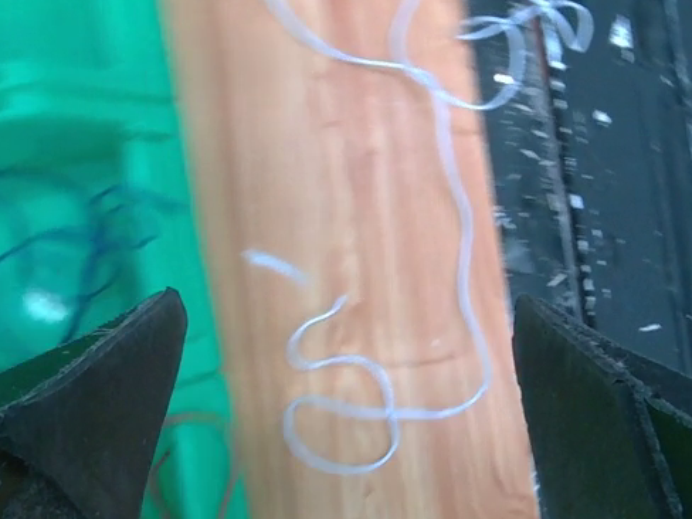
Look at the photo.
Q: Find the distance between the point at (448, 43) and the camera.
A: 30.2 cm
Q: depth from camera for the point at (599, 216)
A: 29.9 cm
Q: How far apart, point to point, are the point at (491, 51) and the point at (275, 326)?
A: 17.5 cm
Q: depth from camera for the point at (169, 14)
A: 30.2 cm
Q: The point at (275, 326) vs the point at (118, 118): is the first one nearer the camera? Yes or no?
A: no
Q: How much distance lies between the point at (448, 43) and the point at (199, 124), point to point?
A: 13.1 cm
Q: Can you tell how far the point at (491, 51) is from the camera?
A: 30.5 cm
